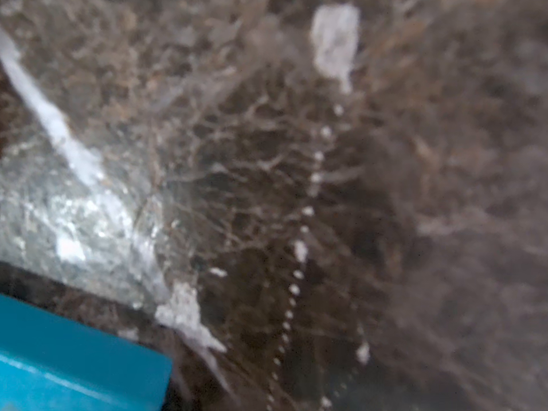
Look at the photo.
the surface at 67,114 depth estimate	6.5 centimeters
sensor-to-teal block seen at 25,383 distance	7.1 centimeters
lens-to-surface at 149,88 distance	6.4 centimeters
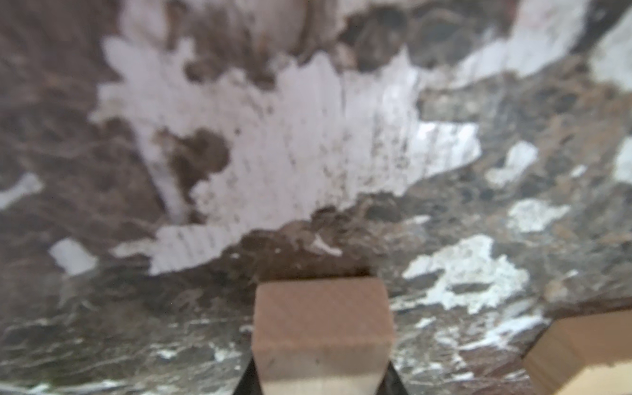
the tan block seen at 322,333 depth estimate	6.3 centimeters
sensor-to-surface at 557,187 distance	6.2 centimeters
lens-to-surface at 79,271 distance	6.6 centimeters
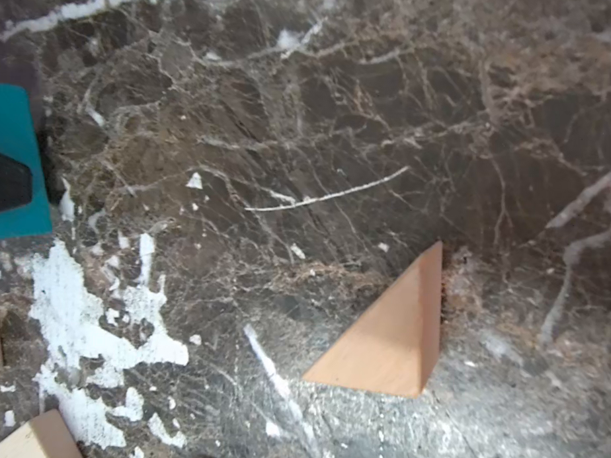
the surface at 502,317 depth estimate	13.9 centimeters
sensor-to-tan triangle seen at 392,340 distance	12.6 centimeters
lens-to-surface at 342,124 distance	16.0 centimeters
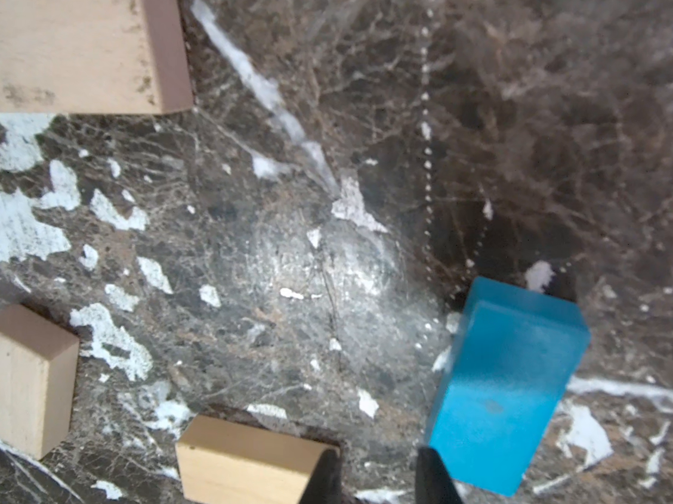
the teal rectangular block seen at 506,382 depth estimate	10.6 centimeters
sensor-to-surface at 239,453 distance	15.2 centimeters
lens-to-surface at 500,215 distance	10.4 centimeters
